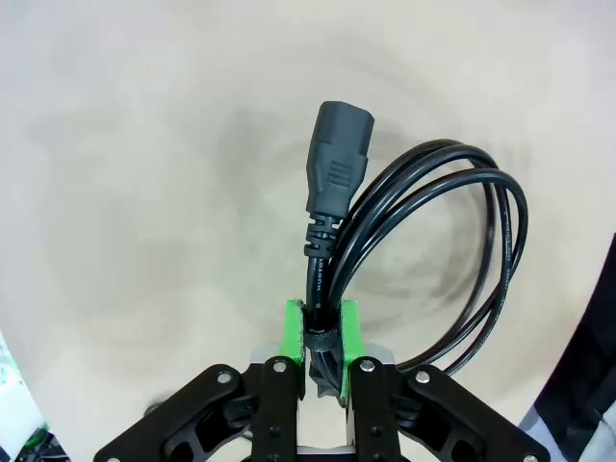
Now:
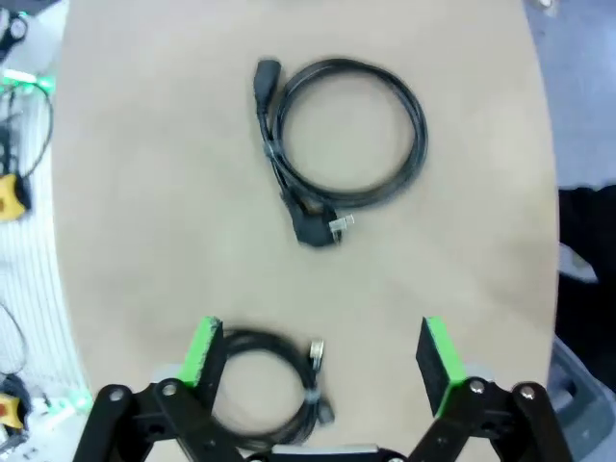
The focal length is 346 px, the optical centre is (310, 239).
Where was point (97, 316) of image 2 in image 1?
[34, 349]
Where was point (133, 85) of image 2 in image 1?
[52, 64]
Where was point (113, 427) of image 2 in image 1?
on the gripper
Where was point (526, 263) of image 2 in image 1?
[524, 370]
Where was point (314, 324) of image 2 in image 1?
hidden
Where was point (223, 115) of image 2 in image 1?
[190, 147]
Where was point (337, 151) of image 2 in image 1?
hidden
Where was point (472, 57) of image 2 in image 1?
[575, 139]
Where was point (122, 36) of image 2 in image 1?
out of view
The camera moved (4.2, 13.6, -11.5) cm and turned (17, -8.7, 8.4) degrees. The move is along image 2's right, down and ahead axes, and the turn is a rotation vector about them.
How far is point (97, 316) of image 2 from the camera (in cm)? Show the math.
Same point in image 1: (34, 349)
Lens distortion: too large to triangulate
Depth by eye ~ 36.9 cm
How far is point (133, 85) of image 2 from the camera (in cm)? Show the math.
Same point in image 1: (52, 64)
Lens distortion: too large to triangulate
Depth by eye ~ 32.8 cm
